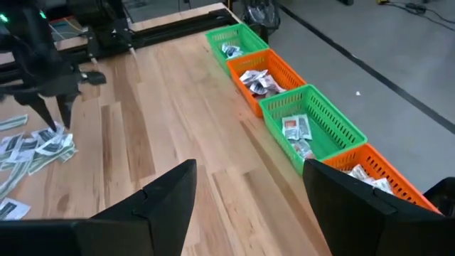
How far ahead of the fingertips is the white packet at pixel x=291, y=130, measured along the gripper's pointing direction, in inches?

Looking down the gripper's axis, the fingertips are behind the white packet at pixel x=291, y=130 by 12 in.

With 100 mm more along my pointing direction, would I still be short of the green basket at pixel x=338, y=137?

yes

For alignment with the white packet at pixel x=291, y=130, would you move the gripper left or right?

Relative to the gripper, the white packet at pixel x=291, y=130 is on the right.

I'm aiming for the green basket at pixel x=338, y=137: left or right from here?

To bring the tool in line with the green basket at pixel x=338, y=137, nudge it right.

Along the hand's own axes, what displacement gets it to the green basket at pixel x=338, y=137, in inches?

Using the gripper's own axes, the move from the fingertips to the green basket at pixel x=338, y=137 is 7 in to the right, 4 in down and 10 in forward.

